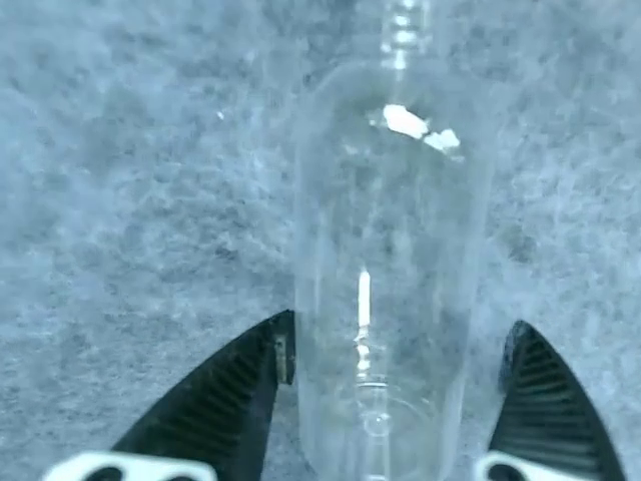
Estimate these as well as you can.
Say how far pixel (324, 162) is from pixel (608, 88). (in meters) -> About 0.07 m.
depth of pixel (30, 154)
(in meters) -> About 0.12 m.
Pixel (324, 162) — depth? (in meters) -> About 0.11 m.
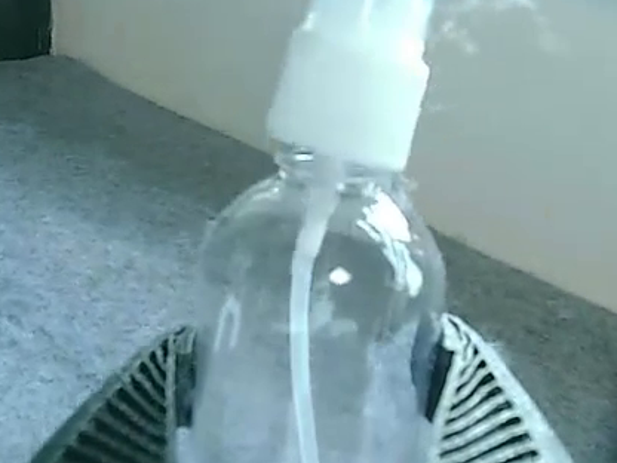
Say how far pixel (83, 245) is from pixel (82, 55). (in meters) -> About 0.39 m.
depth of pixel (83, 245)
(in meters) -> About 0.47 m.
Pixel (82, 55) — depth? (in meters) -> About 0.78 m.
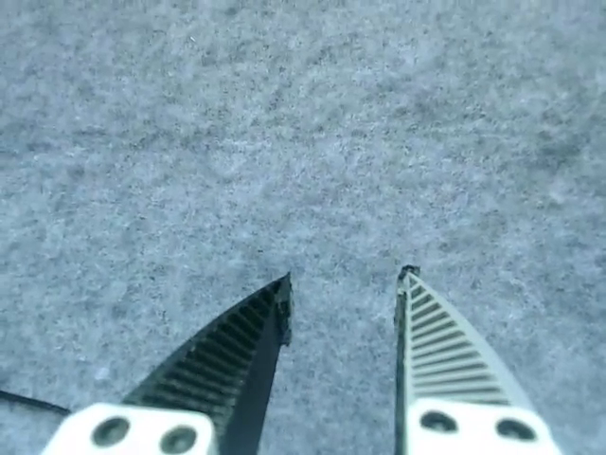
Say how far pixel (308, 422) is from pixel (316, 387). (in meters) -> About 0.01 m.
depth of pixel (138, 115)
(in meters) -> About 0.17 m.
Pixel (316, 387) — depth? (in meters) -> About 0.14 m.
